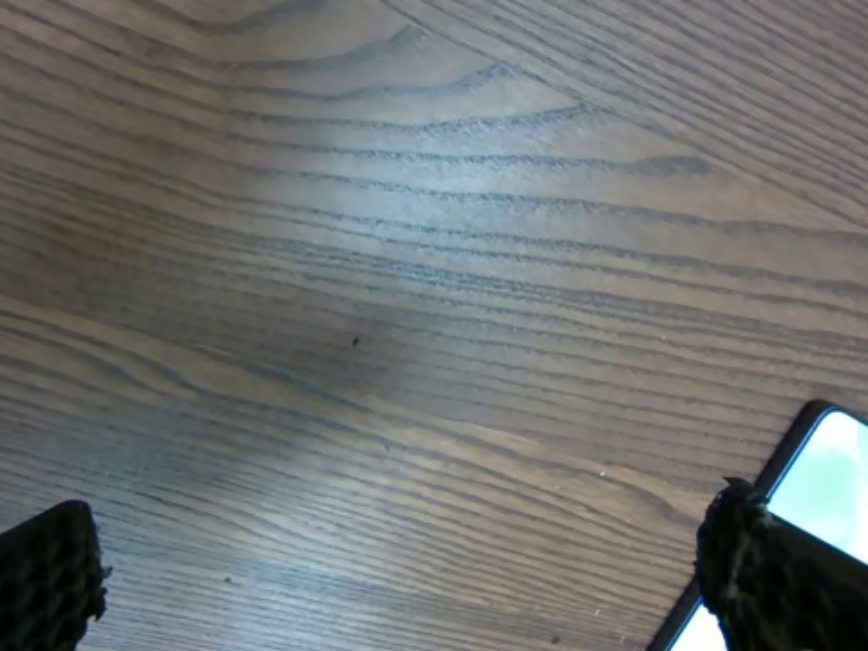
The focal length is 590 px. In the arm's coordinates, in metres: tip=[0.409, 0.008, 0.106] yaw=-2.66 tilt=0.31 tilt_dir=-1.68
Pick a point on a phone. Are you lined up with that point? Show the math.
Phone: pixel (847, 481)
Going straight down, the gripper lands at: (327, 359)
Gap right in the picture ~ 0.216 m
Gap up in the picture ~ -0.058 m
Picture right, in the arm's axes = (cos(yaw), sin(yaw)) = (cos(-2.66), sin(-2.66)) = (-0.886, -0.463)
Picture up, in the arm's axes = (-sin(yaw), cos(yaw)) = (0.463, -0.886)
Move = gap right * picture right + gap up * picture up = 0.216 * (-0.886, -0.463) + (-0.058) * (0.463, -0.886) = (-0.218, -0.049) m
Goal = tip + move = (0.409, 0.008) + (-0.218, -0.049) = (0.191, -0.041) m
Length of the move = sqrt((-0.218)**2 + (-0.049)**2) = 0.223 m
Lined up (within 0.02 m)? 0.223 >= 0.02, so no
